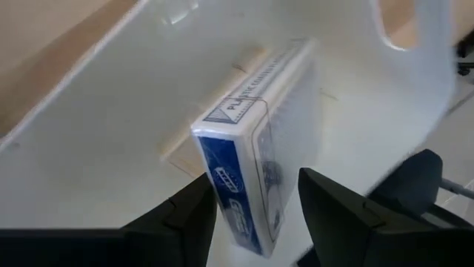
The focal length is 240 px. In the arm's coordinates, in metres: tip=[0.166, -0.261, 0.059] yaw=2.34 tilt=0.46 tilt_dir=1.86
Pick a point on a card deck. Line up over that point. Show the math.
Card deck: pixel (255, 178)
Where the gripper would land: (261, 177)
Offset right in the picture: about -0.013 m
Offset up in the picture: about 0.018 m
Picture right, in the arm's axes = (cos(yaw), sin(yaw)) = (cos(2.34), sin(2.34)) = (-0.696, 0.718)
Picture up, in the arm's axes = (-sin(yaw), cos(yaw)) = (-0.718, -0.696)
Move = offset right * picture right + offset up * picture up = -0.013 * (-0.696, 0.718) + 0.018 * (-0.718, -0.696) = (-0.004, -0.022) m
Goal = tip + move = (0.166, -0.261) + (-0.004, -0.022) = (0.162, -0.283) m
Distance to move = sqrt((-0.004)^2 + (-0.022)^2) = 0.022 m
Lined up to begin with (within 0.02 m)? 0.022 >= 0.02, so no
